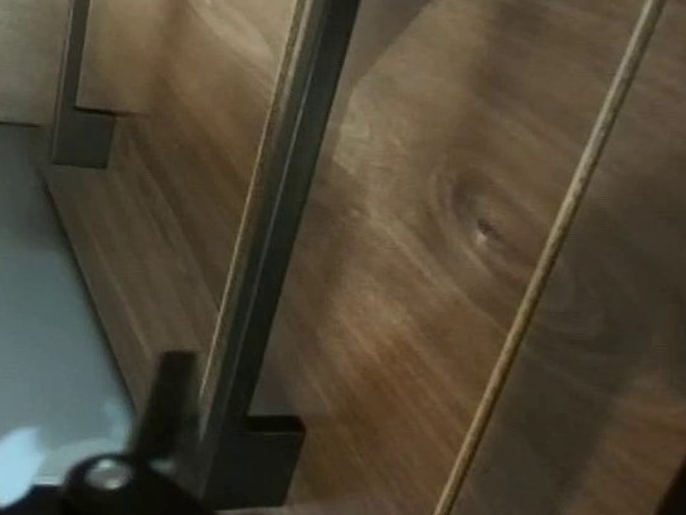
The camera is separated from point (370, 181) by 0.28 m.
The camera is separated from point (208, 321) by 0.39 m.
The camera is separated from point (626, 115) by 0.19 m.
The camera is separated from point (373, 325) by 0.28 m.
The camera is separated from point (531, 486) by 0.21 m.
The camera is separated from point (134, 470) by 0.11 m.
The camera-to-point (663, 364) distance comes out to 0.18 m.
